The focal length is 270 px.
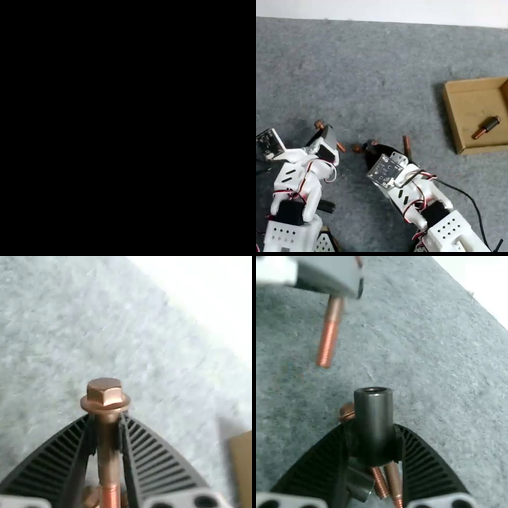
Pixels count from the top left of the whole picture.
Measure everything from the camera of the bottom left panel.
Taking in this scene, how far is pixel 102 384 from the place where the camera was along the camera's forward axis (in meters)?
0.119

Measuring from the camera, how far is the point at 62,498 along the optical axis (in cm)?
8.1

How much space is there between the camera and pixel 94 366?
0.253 meters

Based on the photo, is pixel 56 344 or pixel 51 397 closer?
pixel 51 397

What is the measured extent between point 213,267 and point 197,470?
0.964 ft

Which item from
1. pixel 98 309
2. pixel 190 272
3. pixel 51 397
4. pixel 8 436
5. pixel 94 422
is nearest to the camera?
pixel 94 422

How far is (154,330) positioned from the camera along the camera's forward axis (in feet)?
1.170

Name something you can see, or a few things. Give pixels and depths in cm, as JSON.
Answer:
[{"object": "bolt", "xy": [106, 394], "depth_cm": 11.4}]

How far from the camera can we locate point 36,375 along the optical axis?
8.13 inches

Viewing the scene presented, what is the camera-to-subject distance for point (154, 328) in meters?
0.360

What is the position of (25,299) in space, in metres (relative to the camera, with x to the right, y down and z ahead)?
(-0.089, -0.073, 0.235)

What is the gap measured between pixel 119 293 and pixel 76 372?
154mm

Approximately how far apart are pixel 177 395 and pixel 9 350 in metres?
0.196

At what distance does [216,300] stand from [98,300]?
0.754ft

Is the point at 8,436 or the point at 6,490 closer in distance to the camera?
the point at 6,490

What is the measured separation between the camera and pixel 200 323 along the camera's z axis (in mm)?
465

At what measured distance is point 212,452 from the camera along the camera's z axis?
1.036 ft

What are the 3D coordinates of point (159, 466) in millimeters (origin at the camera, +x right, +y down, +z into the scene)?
(11, 29, 93)
